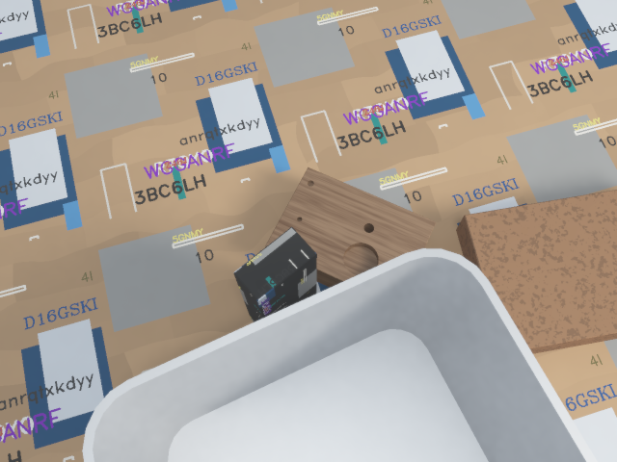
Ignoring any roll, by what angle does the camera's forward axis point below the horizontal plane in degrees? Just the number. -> 68
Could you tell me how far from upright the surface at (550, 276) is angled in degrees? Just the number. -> 90
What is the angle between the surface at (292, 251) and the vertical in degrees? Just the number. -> 90
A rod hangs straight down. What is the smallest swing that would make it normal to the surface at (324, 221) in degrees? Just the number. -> 0
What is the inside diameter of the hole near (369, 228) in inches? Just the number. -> 0.3
